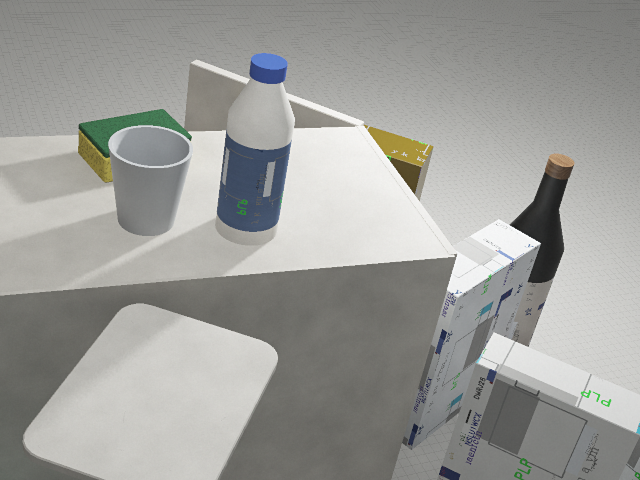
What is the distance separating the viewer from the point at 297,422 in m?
0.962

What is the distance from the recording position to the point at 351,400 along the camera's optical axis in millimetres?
970

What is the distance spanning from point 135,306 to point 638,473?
1.709 feet

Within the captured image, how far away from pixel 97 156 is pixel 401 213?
29.3 cm

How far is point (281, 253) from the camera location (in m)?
0.859

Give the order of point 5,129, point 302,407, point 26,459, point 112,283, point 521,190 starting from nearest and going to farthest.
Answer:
point 112,283 < point 26,459 < point 302,407 < point 5,129 < point 521,190

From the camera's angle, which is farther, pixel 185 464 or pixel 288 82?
pixel 288 82

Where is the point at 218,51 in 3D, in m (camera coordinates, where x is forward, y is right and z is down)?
(1.933, -0.201, -0.374)

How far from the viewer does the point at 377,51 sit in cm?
205.7

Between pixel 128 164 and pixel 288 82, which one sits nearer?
pixel 128 164

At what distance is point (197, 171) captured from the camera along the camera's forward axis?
94.9cm

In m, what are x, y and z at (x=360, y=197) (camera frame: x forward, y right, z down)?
(0.957, 0.040, -0.042)

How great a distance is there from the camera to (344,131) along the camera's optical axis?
1064 millimetres

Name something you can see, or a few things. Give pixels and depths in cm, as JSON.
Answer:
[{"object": "bottle", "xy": [256, 155], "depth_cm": 80.8}]

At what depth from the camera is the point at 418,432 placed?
111.6 cm

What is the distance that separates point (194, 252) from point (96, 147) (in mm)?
149

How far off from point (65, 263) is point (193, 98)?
0.415 meters

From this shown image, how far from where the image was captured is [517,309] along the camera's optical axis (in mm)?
1164
